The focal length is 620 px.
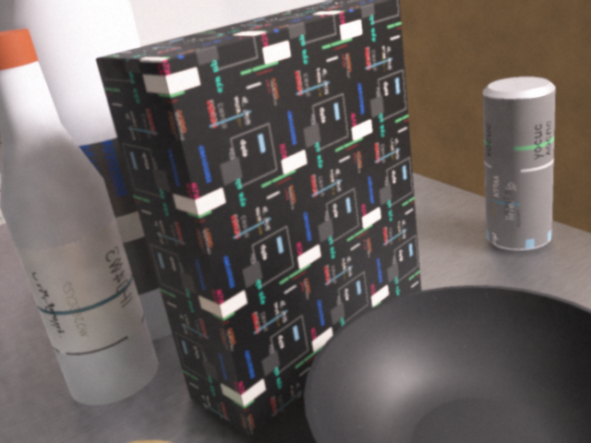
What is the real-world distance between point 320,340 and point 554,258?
219 millimetres

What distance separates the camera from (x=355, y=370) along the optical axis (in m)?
0.353

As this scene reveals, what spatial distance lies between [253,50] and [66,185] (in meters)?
0.137

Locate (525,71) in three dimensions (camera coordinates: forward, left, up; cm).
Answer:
(76.5, -28.9, 18.8)

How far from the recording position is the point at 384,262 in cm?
41.9

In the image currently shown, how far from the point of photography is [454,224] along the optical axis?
1.855ft

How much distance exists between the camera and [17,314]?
21.17 inches

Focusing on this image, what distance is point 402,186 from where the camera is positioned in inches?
16.41

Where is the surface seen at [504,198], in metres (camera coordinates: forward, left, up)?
(0.485, -0.166, 0.018)

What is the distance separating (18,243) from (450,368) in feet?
0.870

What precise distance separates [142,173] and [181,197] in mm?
32

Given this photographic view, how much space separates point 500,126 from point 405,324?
18.3 cm

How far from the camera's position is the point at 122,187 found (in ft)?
1.381

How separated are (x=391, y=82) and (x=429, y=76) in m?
0.569

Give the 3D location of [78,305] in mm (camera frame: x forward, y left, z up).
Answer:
(378, 130, -50)

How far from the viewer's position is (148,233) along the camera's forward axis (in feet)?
1.136

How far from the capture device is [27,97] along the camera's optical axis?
0.343 meters

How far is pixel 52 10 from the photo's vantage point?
373 mm
